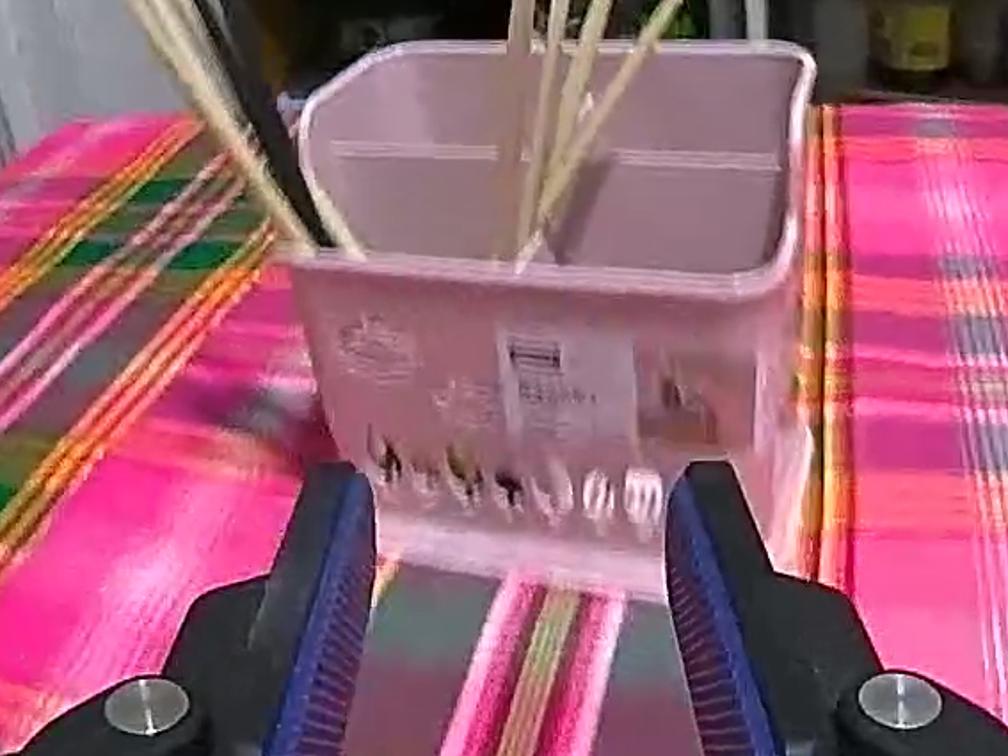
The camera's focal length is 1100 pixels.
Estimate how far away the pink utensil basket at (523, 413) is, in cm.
31.1
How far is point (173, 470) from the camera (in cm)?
39.5
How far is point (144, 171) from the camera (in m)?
0.670
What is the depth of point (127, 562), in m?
0.349
